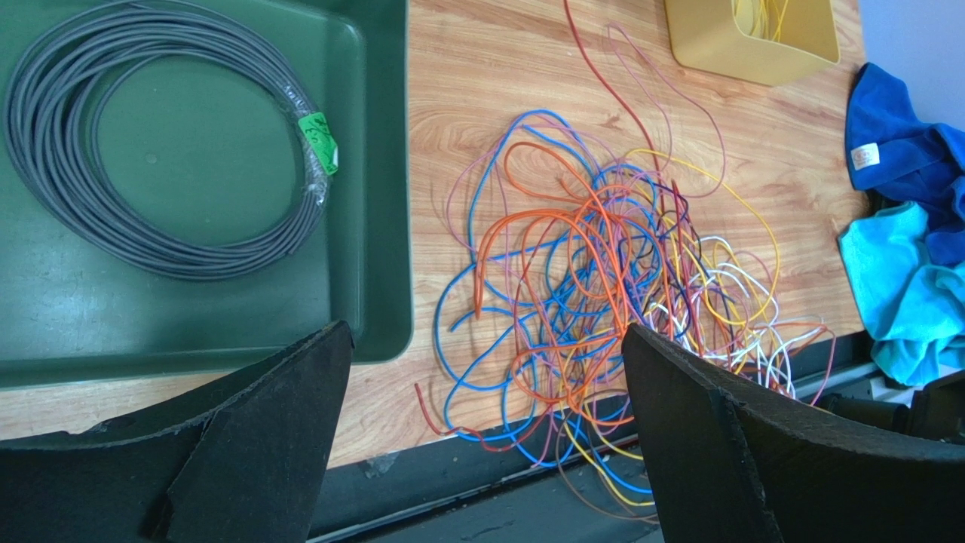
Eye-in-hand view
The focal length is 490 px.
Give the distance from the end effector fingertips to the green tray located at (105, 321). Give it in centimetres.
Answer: Around 16.7 cm to the green tray located at (105, 321).
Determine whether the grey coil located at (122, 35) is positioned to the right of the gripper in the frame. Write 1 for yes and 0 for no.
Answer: 0
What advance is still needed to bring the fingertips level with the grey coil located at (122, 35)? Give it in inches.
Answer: That'd be 5.1 in.
